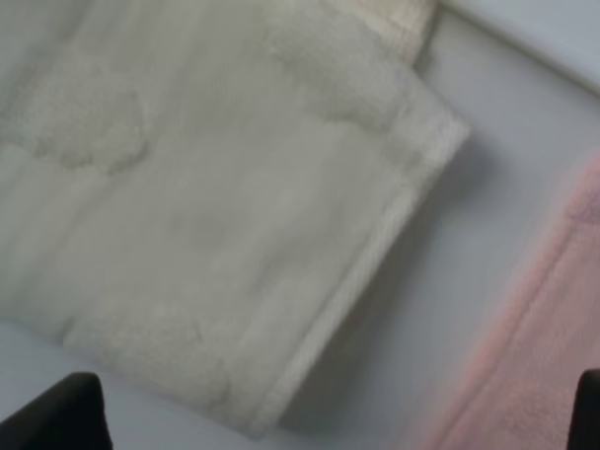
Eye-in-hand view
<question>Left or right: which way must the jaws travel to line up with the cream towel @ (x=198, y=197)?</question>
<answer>Left</answer>
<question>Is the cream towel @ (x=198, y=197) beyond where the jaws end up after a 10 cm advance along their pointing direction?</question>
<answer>No</answer>
